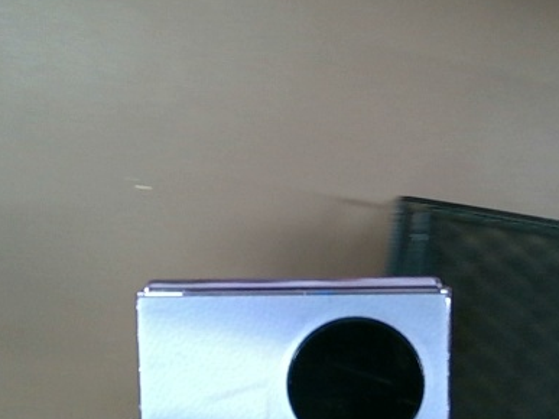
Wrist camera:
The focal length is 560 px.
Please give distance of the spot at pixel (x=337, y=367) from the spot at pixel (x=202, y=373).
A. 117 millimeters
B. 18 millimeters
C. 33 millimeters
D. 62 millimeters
C
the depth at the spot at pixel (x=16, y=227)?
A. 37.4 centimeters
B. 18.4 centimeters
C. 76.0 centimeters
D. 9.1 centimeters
A
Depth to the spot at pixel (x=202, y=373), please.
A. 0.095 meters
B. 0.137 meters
B
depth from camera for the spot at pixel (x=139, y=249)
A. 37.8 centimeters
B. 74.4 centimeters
A
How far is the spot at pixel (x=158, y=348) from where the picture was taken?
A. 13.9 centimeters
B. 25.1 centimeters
A
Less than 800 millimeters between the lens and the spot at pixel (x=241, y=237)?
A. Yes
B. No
A
